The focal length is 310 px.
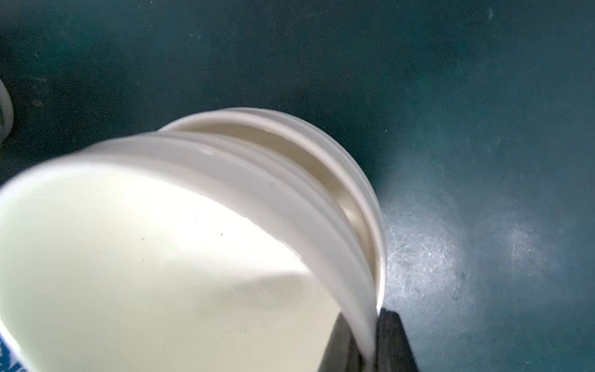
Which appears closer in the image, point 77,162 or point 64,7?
point 77,162

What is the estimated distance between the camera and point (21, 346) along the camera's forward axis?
120mm

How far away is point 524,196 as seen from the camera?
5.74 inches

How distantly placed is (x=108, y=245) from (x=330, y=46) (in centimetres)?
12.4

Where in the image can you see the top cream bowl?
(152, 291)

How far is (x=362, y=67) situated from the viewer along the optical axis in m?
0.153

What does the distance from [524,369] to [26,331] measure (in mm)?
244

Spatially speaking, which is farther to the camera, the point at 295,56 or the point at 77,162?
the point at 295,56

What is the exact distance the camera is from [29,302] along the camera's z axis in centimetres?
11.9

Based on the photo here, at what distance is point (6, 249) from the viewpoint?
4.26 inches

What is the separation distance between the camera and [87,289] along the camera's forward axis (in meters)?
0.128

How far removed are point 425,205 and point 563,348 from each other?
12.0 cm

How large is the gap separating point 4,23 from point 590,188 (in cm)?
35.0

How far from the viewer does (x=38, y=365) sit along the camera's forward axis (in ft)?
0.402

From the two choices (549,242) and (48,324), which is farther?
(549,242)

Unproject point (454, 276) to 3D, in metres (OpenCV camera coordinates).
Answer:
(0.095, 0.051, 0.174)

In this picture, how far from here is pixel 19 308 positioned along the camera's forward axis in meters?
0.118

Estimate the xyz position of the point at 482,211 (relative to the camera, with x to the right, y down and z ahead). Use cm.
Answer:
(10.3, 1.3, 15.6)
